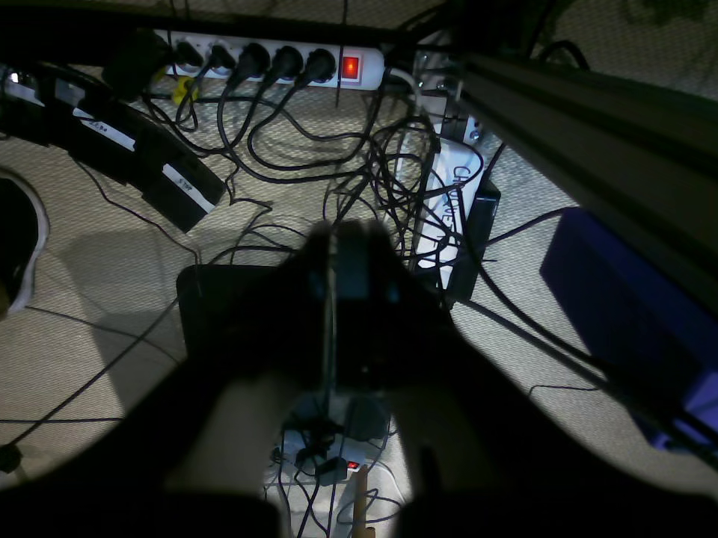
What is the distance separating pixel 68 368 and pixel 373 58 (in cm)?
73.0

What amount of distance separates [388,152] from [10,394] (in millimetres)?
826

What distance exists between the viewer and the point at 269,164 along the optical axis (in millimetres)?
542

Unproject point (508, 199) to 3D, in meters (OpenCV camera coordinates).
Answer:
(0.207, -0.097, 0.570)

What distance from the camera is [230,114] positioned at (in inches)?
20.01

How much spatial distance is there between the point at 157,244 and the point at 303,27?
36.1 cm

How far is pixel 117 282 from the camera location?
2.054 ft

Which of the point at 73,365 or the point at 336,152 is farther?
the point at 73,365

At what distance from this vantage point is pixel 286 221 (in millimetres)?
582

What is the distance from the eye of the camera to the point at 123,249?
0.599 meters

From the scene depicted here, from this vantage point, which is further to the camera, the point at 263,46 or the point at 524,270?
the point at 524,270

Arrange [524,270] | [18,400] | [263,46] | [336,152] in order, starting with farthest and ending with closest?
[18,400], [524,270], [336,152], [263,46]

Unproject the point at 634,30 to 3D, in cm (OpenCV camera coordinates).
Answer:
(31.9, -27.7, 47.7)

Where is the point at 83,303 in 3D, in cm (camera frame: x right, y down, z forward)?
(-45.1, 5.7, 64.9)

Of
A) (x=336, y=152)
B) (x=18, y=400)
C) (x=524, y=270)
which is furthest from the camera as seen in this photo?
(x=18, y=400)

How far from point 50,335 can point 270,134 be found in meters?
0.531

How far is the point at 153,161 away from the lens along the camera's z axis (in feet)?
1.595

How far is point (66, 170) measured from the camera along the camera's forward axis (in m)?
0.540

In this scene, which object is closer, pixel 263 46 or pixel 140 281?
pixel 263 46

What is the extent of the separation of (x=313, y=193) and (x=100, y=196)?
0.975 feet

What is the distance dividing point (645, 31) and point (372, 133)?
334mm

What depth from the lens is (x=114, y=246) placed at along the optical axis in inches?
23.47

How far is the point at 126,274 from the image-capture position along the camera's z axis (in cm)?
62.0
